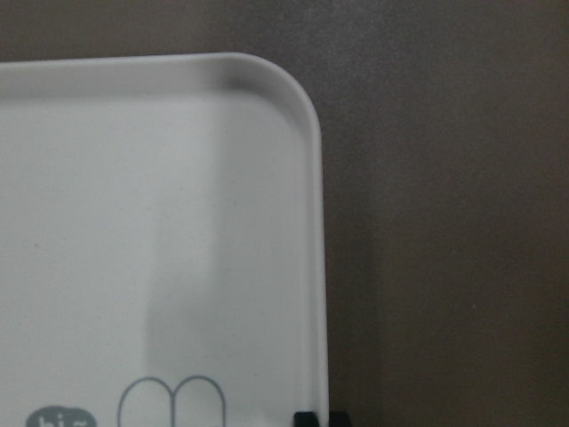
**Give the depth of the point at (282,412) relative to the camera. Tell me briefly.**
Somewhere near 0.156 metres.

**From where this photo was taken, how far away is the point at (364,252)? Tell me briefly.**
Estimated at 0.160 metres.

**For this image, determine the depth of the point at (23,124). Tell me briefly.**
Around 0.168 metres.

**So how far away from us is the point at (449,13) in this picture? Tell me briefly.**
Looks like 0.164 metres.

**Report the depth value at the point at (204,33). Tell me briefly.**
The depth is 0.169 metres.

